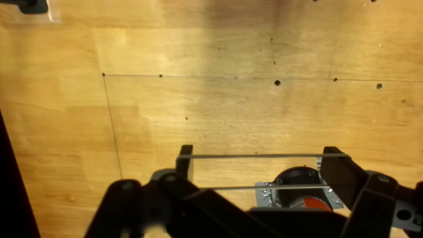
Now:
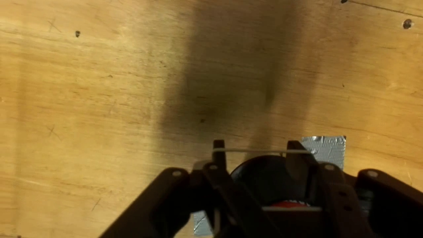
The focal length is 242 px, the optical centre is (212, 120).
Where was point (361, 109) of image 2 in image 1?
[352, 136]
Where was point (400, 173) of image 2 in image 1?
[384, 170]
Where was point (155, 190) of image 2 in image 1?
on the gripper
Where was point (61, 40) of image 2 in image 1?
[179, 122]
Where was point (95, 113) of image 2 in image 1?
[199, 154]
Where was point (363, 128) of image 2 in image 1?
[355, 147]
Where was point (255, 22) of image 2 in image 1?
[280, 99]
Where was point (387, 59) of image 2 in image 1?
[366, 107]
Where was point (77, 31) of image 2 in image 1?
[186, 117]
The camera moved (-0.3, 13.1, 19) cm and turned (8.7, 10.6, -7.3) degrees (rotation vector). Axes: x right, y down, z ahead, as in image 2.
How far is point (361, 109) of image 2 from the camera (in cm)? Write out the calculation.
In image 1: (352, 136)
Lens distortion: small
Without the rotation = (352, 136) rotated by (-8.7, -10.6, 7.3) degrees = (295, 185)
Disparity in y = 185 − 109 = 76 px
Pixels from centre = 185 − 120 = 65 px
Depth = (focal length × move down − pixels from centre × move ahead) / disparity = (242 × 13.1 − 65 × 19) / 76 = (3170.2 − 1235) / 76 = 1935.2 / 76 = 25.5 cm
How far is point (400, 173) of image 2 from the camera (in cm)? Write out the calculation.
In image 1: (384, 170)
Lens distortion: small
Without the rotation = (384, 170) rotated by (-8.7, -10.6, 7.3) degrees = (321, 220)
Disparity in x = 321 − 400 = -79 px
Pixels from centre = 321 − 212 = 109 px
Depth = (focal length × move right − pixels from centre × move ahead) / disparity = (242 × (-0.3) − 109 × 19) / (-79) = (-72.6 − 2071) / (-79) = -2143.6 / (-79) = 27.1 cm
